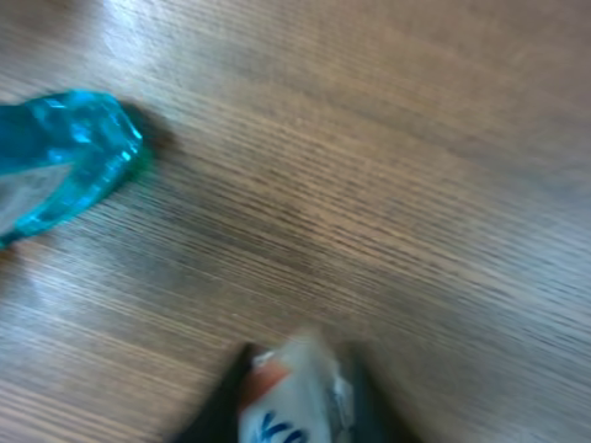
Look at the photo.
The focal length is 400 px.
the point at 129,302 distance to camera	18.4 centimetres
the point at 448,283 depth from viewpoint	17.2 centimetres
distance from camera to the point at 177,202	17.1 centimetres
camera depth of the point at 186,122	16.2 centimetres
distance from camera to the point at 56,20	15.5 centimetres
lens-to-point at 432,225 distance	16.6 centimetres
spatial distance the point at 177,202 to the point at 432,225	10.8 centimetres
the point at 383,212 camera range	16.6 centimetres
